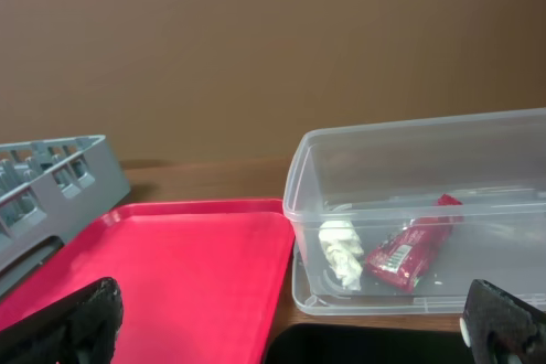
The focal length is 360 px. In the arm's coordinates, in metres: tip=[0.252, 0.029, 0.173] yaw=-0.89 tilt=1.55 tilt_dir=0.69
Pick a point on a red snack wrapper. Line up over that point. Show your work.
Red snack wrapper: pixel (398, 260)
Where the gripper would land: below the image
Gap right in the image ≈ 0.064 m
Gap up in the image ≈ 0.155 m
Image right, in the arm's axes = (cos(yaw), sin(yaw)) = (cos(-0.89), sin(-0.89)) = (0.629, -0.777)
Image up, in the arm's axes = (-sin(yaw), cos(yaw)) = (0.777, 0.629)
Move = gap right * image right + gap up * image up = 0.064 * (0.629, -0.777) + 0.155 * (0.777, 0.629) = (0.161, 0.048) m
Goal = tip + move = (0.252, 0.029) + (0.161, 0.048) = (0.413, 0.077) m
Length of the move = sqrt(0.161^2 + 0.048^2) = 0.168 m
Lined up to begin with (within 0.02 m)? 0.168 >= 0.02, so no
